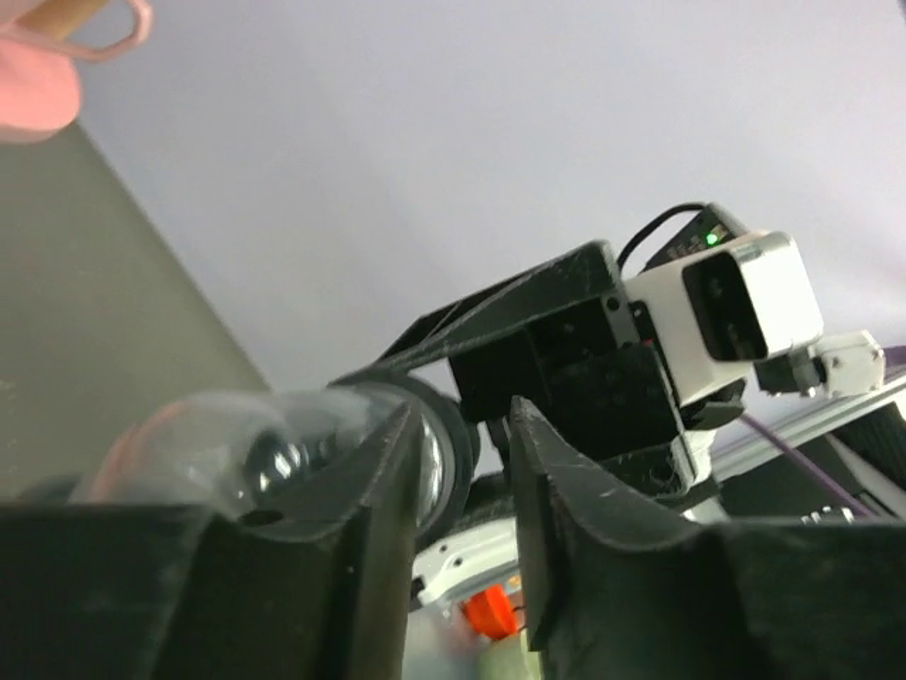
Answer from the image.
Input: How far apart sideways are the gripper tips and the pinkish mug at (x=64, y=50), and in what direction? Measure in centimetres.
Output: 22.8 cm left, more or less.
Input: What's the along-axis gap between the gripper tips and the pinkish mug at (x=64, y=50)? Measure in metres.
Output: Roughly 0.243 m.
